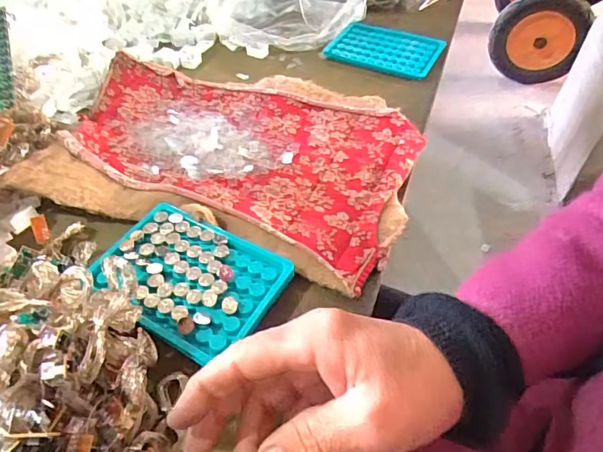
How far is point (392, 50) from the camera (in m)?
0.58
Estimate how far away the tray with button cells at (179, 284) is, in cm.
34.1
